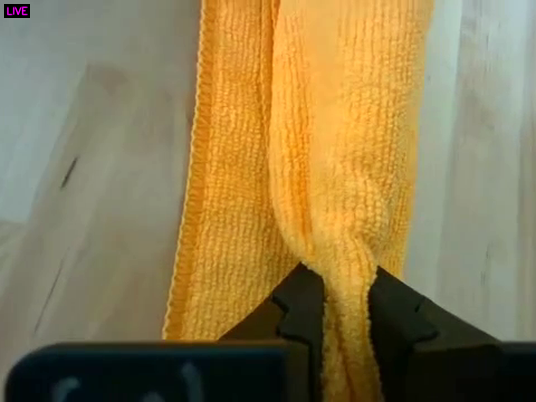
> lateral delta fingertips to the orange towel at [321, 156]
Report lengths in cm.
left: 0.5 centimeters
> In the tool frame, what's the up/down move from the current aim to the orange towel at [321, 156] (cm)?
up: 3.5 centimeters
